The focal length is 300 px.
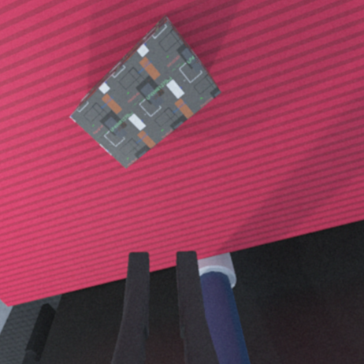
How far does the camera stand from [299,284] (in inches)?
25.85

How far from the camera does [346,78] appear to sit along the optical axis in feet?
1.319

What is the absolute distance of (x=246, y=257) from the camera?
29.69 inches

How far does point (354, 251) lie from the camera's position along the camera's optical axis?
684 mm

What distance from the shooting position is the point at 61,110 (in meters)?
0.397

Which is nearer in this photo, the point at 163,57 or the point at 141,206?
the point at 163,57

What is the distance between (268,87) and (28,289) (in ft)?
1.922

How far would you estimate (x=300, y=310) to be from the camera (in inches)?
24.12

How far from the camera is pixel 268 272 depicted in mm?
703

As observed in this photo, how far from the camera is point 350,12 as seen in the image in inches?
14.19

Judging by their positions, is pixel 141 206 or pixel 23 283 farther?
pixel 23 283

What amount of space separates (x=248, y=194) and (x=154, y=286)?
16.13 inches

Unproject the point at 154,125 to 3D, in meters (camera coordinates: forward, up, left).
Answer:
(0.323, 0.062, 0.030)

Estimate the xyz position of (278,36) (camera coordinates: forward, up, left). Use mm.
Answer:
(368, 176, -116)

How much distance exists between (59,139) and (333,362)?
1.898 feet

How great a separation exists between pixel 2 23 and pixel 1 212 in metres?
0.298
